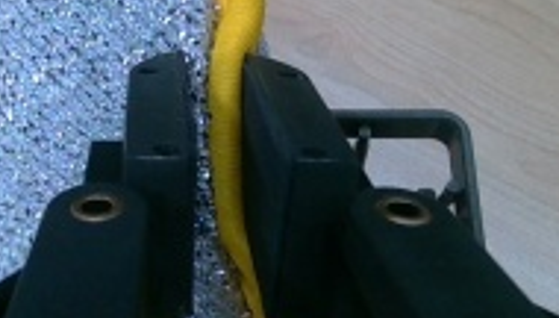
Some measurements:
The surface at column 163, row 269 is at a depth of 79 mm.
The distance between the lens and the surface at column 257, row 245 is 90 mm.
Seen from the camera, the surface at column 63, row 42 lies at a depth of 106 mm.
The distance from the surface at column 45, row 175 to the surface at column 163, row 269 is 36 mm.
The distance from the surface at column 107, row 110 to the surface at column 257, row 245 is 35 mm.
